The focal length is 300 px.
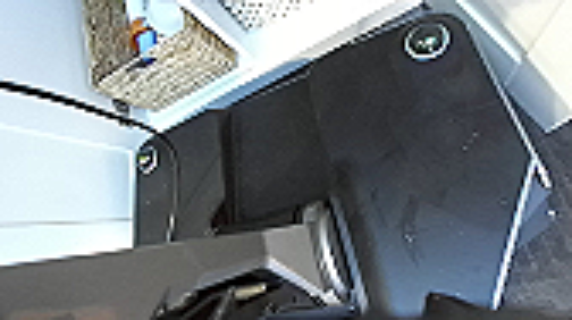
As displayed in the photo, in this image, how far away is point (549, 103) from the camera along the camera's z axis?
459 millimetres

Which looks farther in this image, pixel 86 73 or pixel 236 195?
pixel 86 73

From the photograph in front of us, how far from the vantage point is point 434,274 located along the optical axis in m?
0.353

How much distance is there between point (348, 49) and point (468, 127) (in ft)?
0.703

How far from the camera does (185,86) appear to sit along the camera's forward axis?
31.74 inches

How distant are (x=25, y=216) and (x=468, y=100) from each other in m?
0.754

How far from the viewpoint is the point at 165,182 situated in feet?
1.935

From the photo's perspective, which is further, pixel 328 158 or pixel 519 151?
pixel 328 158

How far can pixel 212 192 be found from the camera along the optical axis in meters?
0.529

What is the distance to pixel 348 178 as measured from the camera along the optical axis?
16.67 inches

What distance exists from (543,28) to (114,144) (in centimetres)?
85.9

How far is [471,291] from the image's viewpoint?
0.333 metres

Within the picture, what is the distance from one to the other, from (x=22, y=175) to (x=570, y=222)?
102.7 centimetres

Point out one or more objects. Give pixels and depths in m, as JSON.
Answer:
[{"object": "wicker basket", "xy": [158, 59], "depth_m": 0.678}]

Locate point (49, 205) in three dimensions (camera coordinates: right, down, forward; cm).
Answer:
(-45.6, 8.6, 58.8)

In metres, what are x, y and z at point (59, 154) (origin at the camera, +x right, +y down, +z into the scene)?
(-0.471, -0.017, 0.636)

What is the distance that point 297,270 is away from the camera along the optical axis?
28.4 centimetres

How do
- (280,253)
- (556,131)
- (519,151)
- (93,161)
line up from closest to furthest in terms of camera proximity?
(280,253)
(519,151)
(556,131)
(93,161)
